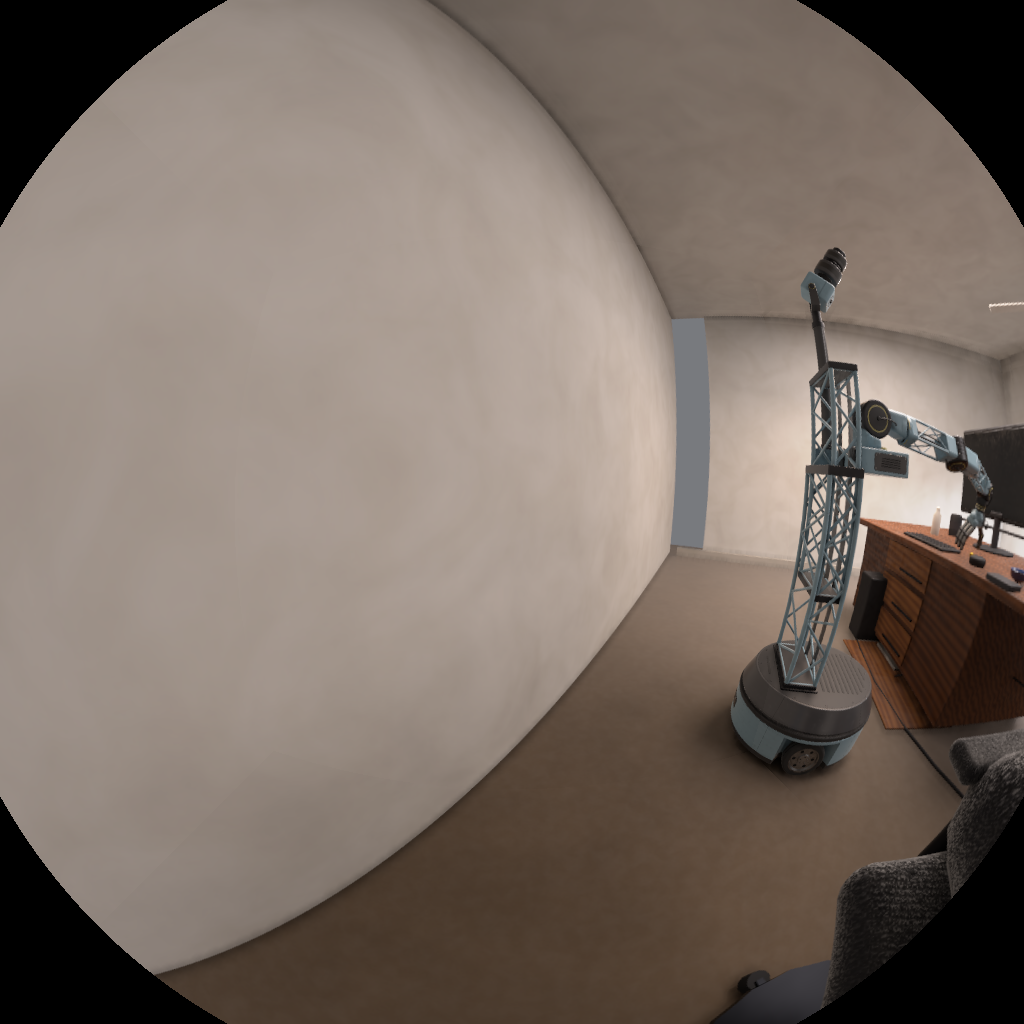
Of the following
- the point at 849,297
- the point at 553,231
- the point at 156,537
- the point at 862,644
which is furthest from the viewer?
the point at 849,297

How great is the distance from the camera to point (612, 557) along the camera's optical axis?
5.887 ft

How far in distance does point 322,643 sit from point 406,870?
28.84 inches

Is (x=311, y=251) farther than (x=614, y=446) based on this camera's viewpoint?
No

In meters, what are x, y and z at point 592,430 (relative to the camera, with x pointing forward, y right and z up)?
(1.397, 0.330, 0.334)

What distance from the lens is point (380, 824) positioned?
58.2cm

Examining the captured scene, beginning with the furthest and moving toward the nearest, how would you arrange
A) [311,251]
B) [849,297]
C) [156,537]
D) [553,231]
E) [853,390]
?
[853,390]
[849,297]
[553,231]
[311,251]
[156,537]

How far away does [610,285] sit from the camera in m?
1.54

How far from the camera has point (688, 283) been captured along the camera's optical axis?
2539 mm

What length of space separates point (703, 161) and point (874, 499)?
3.62 m

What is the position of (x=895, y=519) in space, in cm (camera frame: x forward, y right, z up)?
(220.0, 418.0, -8.2)

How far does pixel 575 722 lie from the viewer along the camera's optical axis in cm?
123.8

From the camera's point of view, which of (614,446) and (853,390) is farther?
(853,390)

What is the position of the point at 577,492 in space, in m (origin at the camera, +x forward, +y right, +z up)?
(1.313, 0.247, 0.073)

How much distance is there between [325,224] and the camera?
1.286ft

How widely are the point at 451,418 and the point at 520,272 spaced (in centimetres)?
54.7

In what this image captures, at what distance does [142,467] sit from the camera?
0.26 metres

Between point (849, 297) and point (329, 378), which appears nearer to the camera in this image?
point (329, 378)

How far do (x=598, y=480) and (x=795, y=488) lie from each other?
3015 millimetres

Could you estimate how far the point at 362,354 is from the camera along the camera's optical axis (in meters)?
0.52

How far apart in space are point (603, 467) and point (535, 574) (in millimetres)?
688

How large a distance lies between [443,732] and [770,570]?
362.5 centimetres

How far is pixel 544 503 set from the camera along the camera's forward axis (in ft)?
3.60
